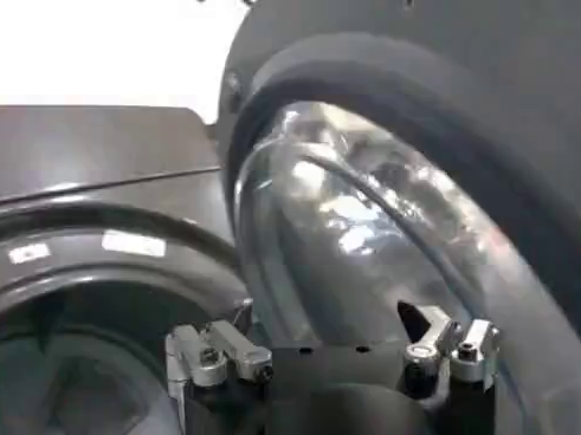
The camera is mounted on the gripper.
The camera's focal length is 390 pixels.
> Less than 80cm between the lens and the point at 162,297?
yes
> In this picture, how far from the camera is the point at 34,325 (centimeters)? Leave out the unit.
43.1
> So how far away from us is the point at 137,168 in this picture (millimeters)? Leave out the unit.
582
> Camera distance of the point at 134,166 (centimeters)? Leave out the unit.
58.0
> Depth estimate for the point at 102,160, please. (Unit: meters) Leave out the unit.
0.553
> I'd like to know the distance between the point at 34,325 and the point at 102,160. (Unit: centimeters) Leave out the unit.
23.2
